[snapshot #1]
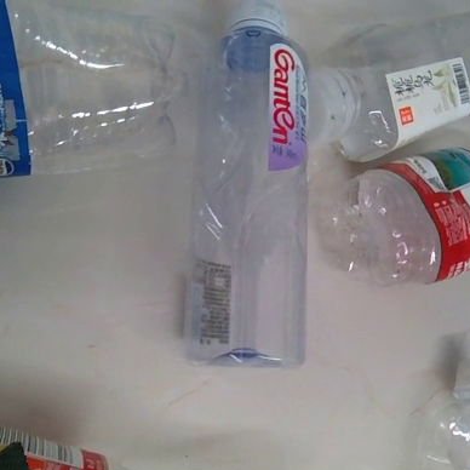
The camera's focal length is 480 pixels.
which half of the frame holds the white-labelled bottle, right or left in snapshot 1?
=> right
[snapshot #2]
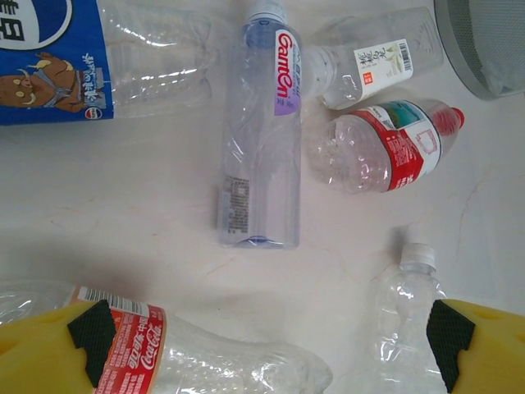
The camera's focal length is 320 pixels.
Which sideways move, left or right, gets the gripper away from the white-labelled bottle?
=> left
